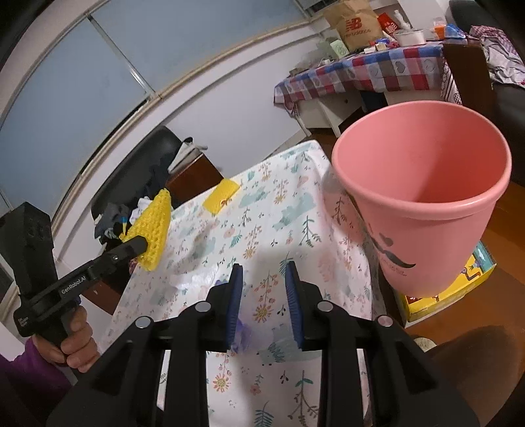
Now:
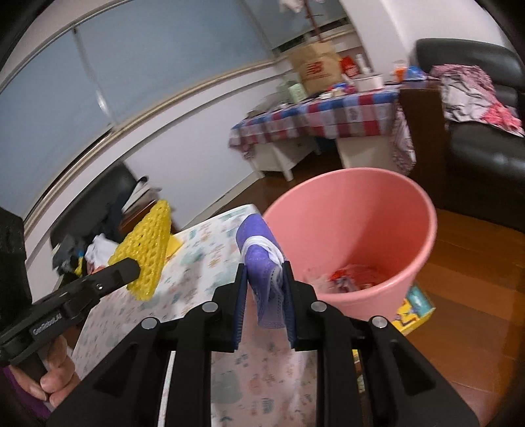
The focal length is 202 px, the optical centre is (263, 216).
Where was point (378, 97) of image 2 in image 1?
[423, 51]
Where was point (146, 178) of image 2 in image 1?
[191, 138]
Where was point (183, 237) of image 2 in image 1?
[240, 180]
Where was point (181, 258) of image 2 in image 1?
[239, 201]
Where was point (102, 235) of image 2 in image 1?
[146, 197]
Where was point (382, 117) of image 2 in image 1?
[429, 71]
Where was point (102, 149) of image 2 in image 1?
[141, 117]
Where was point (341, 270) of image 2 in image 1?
hidden
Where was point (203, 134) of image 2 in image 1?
[245, 94]
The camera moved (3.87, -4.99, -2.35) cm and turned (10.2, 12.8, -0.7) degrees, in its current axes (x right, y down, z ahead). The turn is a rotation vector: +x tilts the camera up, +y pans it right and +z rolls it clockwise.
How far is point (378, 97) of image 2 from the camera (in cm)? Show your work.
In image 1: (423, 51)
Lens distortion: too large to triangulate
Estimated depth ~ 62.5 cm
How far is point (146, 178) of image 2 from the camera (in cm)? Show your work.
In image 1: (191, 138)
Lens distortion: too large to triangulate
Estimated depth ~ 103.3 cm
